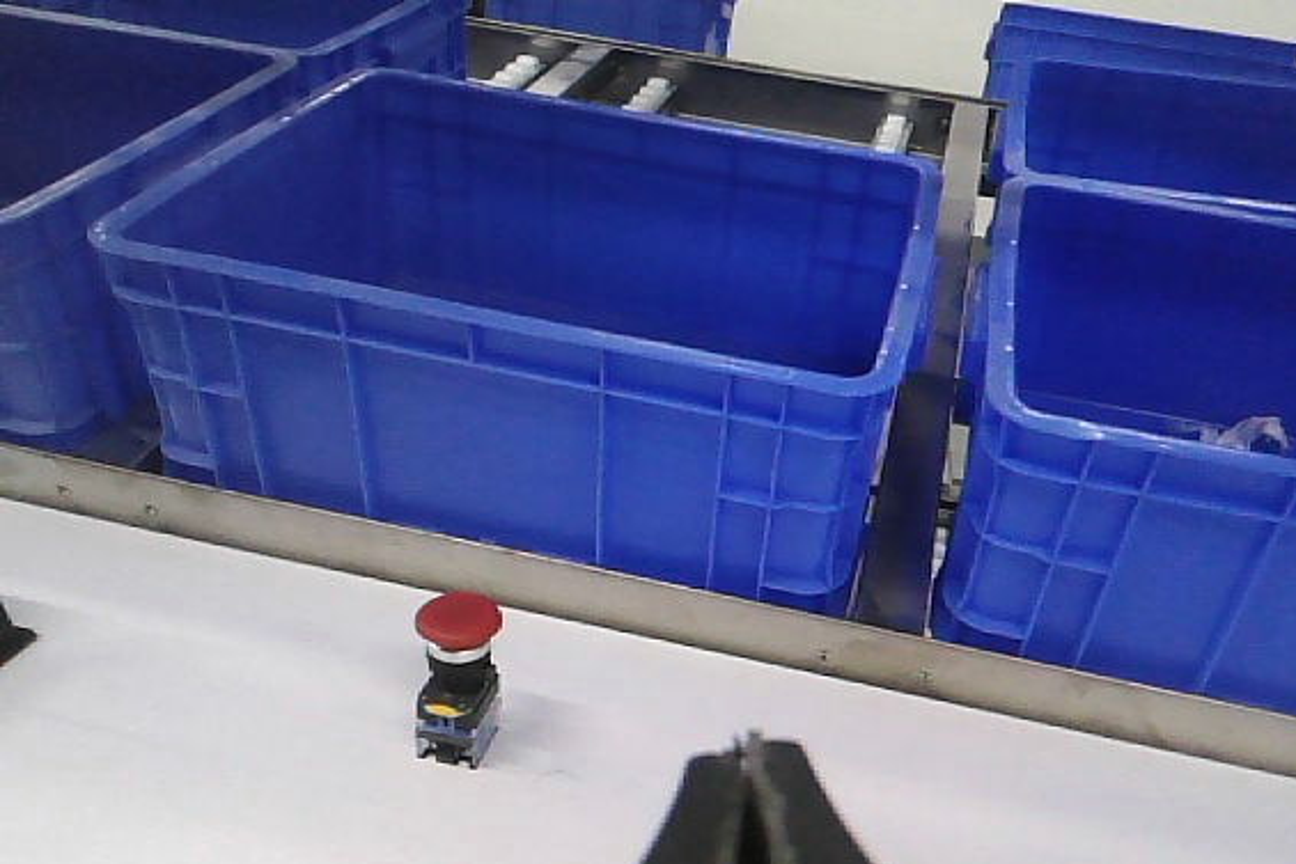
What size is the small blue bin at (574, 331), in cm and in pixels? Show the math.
Real size ~ 40.3 cm
Edges: (106, 257), (894, 387)
Size in pixels = sqrt((894 - 106)**2 + (387 - 257)**2) = 799 px
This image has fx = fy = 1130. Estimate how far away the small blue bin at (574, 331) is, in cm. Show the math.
Depth = focal length * real size / size in pixels = 1130 * 40.3 / 799 = 57.0 cm
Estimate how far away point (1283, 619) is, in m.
0.555
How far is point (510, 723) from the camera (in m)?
0.564
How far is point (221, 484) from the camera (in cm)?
66.6
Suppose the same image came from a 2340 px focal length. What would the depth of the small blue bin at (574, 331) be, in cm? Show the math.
Depth = focal length * real size / size in pixels = 2340 * 40.3 / 799 = 118.0 cm
